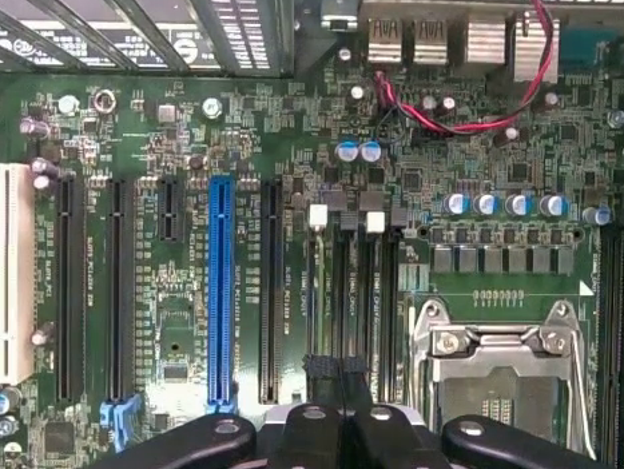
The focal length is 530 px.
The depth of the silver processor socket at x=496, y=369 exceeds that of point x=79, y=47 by 4.2 centimetres.
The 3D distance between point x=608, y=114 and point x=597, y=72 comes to 1.8 centimetres.
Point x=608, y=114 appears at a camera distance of 22.0 centimetres.
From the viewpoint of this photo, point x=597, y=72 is 21.8 centimetres away.
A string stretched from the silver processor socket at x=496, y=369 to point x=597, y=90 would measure 12.6 centimetres.
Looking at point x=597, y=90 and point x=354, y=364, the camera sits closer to point x=354, y=364.
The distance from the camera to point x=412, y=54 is 20.5 centimetres.
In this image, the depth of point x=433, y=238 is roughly 22.0 centimetres.
